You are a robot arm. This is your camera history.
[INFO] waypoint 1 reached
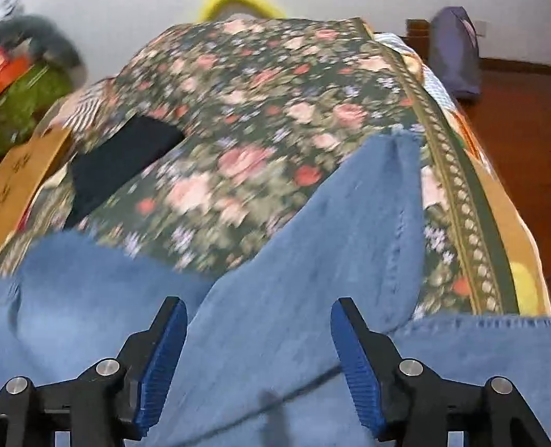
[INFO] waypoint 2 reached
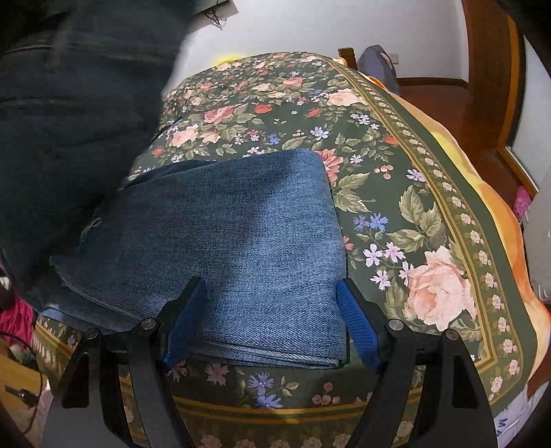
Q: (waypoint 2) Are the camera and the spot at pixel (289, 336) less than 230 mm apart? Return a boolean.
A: True
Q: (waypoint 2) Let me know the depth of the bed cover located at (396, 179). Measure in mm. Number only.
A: 158
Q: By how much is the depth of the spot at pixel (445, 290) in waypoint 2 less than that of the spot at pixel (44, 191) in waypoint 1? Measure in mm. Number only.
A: 415
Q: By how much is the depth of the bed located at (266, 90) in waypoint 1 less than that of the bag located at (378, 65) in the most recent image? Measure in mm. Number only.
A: 420
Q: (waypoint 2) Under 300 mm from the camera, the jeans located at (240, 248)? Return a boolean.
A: True
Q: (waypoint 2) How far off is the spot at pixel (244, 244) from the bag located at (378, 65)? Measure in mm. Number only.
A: 1547
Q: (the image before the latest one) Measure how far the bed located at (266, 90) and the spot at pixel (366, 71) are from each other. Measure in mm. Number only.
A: 175
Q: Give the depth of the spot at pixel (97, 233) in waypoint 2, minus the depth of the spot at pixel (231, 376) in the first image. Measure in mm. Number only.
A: -50
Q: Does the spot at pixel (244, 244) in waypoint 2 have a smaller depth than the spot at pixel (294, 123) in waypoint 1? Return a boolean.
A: True
